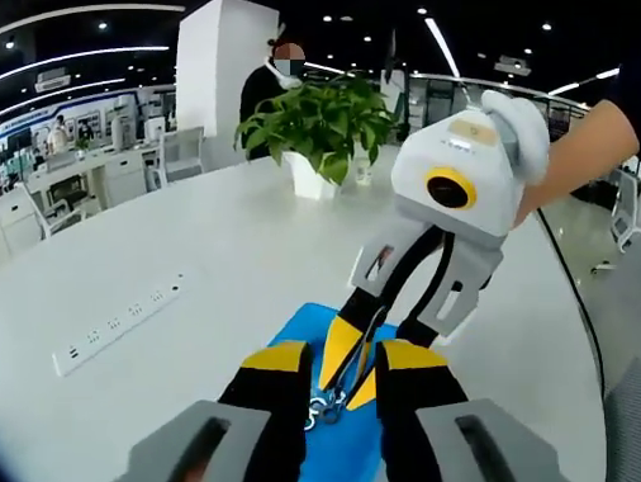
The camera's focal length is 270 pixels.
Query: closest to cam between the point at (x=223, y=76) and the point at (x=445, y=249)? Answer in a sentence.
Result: The point at (x=445, y=249) is nearer.
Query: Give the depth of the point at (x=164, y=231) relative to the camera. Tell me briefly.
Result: Somewhere near 53.7 centimeters.
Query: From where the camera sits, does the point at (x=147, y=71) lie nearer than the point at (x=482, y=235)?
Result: no
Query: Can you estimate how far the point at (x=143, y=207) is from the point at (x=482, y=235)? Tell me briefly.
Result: 84.6 centimeters
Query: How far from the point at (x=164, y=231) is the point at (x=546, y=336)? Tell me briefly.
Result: Close to 72.8 centimeters.
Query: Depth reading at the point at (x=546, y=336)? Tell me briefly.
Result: Approximately 23.8 centimeters.
